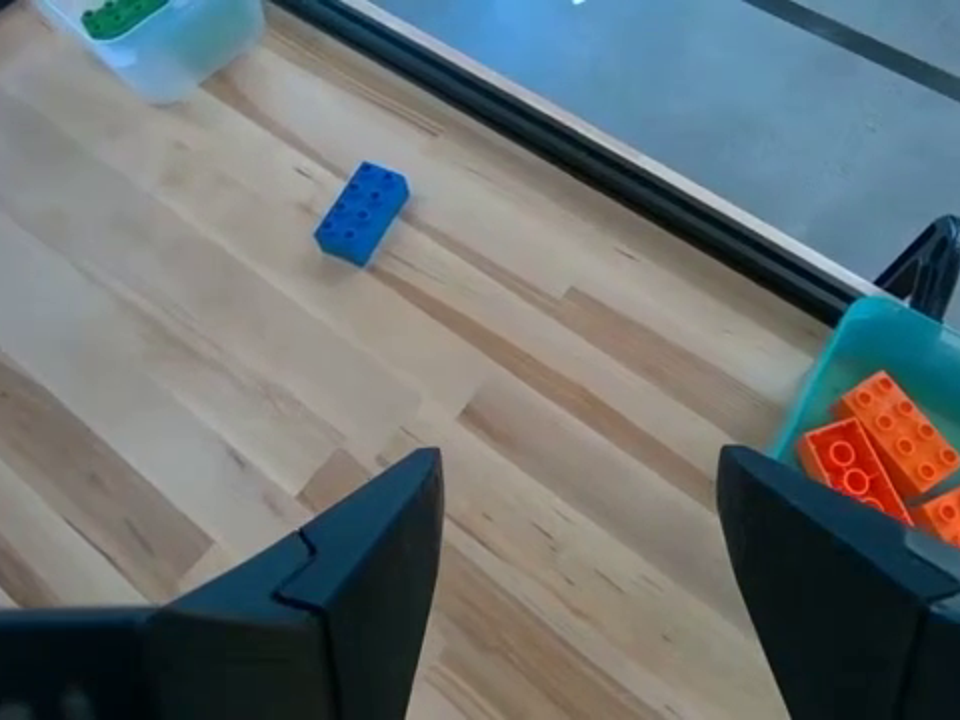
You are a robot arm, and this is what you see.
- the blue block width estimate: 1.4 inches.
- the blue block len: 2.6 inches.
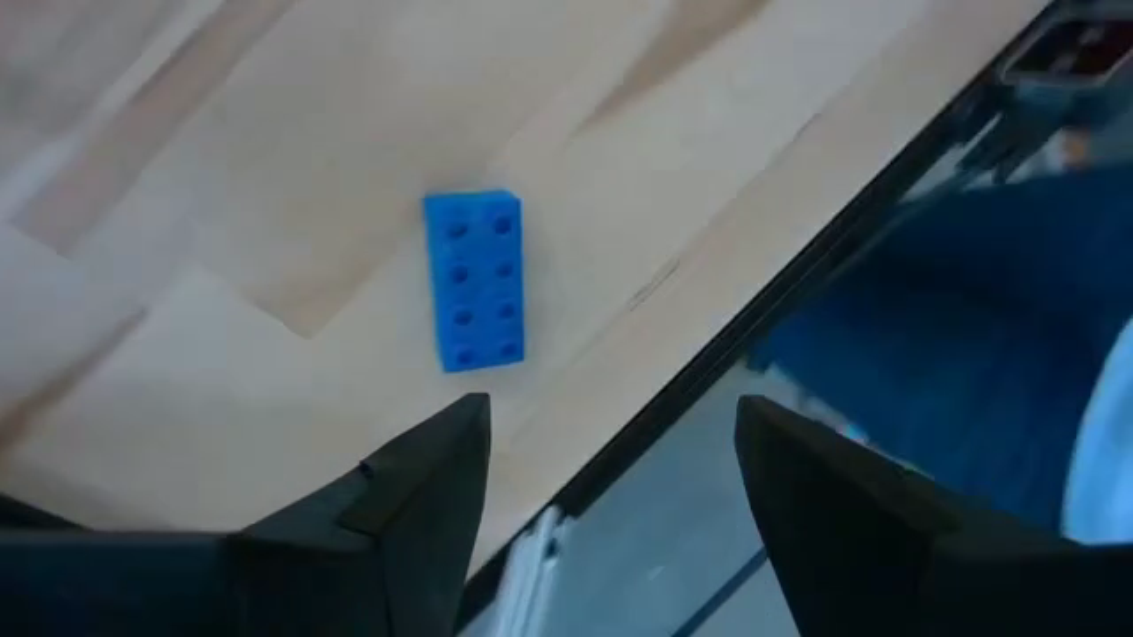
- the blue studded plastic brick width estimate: 1.2 inches.
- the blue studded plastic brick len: 2.5 inches.
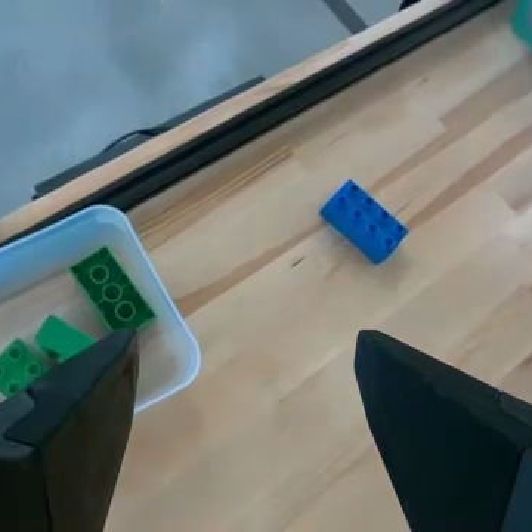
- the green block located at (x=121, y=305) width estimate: 1.2 inches.
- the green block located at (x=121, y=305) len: 2.4 inches.
